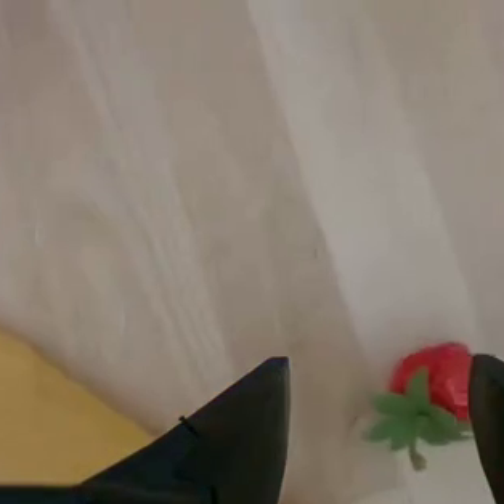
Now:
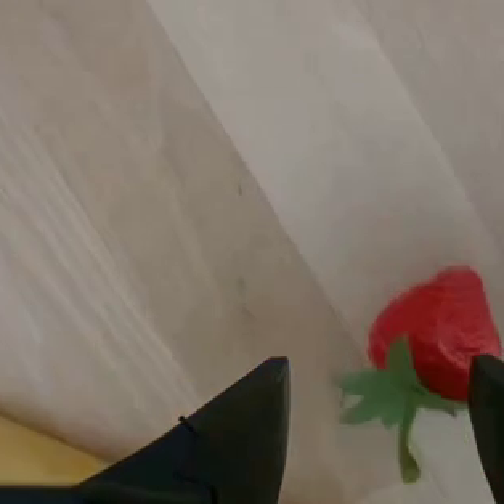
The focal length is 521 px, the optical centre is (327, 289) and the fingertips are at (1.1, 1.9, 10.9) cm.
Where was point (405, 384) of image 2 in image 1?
[418, 413]
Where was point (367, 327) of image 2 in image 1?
[387, 373]
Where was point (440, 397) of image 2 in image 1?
[446, 421]
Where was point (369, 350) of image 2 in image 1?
[392, 387]
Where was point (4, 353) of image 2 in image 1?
[88, 331]
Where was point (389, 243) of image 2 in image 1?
[411, 317]
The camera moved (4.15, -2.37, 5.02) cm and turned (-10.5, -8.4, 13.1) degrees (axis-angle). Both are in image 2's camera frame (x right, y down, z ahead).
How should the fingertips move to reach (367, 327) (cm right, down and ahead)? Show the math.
In image 1: (387, 373)
Lens distortion: small
With the camera's turn undone = (387, 373) rotated by (10.5, 8.4, -13.1) degrees = (472, 254)
Shift in x = 472 - 367 = 105 px
Pixels from centre = 472 - 327 = 145 px
Depth = (focal length * move right - pixels from centre * move ahead) / shift = (521 * 4.15 - 145 * 5.02) / 105 = (2162.15 - 727.9) / 105 = 1434.25 / 105 = 13.7 cm
Right of the camera = (x - centre x) * depth / focal length = (367 - 327) * 13.7 / 521 = 1.1 cm
Down from the camera = (y - centre y) * depth / focal length = (327 - 289) * 13.7 / 521 = 1.0 cm
Offset = (right, down, depth) - fingertips = (1.1, 1.0, 13.7) - (1.1, 1.9, 10.9) = (0.0, -0.9, 2.8) cm
If I closed now, would that point be between the fingertips? no
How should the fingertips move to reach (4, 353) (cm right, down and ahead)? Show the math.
In image 1: (88, 331)
Lens distortion: small
With the camera's turn undone = (88, 331) rotated by (10.5, 8.4, -13.1) degrees = (180, 278)
Shift in x = 180 - 4 = 176 px
Pixels from centre = 180 - 327 = -147 px
Depth = (focal length * move right - pixels from centre * move ahead) / shift = (521 * 4.15 - (-147) * 5.02) / 176 = (2162.15 - (-737.94)) / 176 = 2900.09 / 176 = 16.5 cm
Right of the camera ≈ -10.4 cm
Down from the camera ≈ 2.1 cm
Offset = (right, down, depth) - fingertips = (-10.4, 2.1, 16.5) - (1.1, 1.9, 10.9) = (-11.5, 0.2, 5.6) cm
If I closed now, would that point be between the fingertips? no
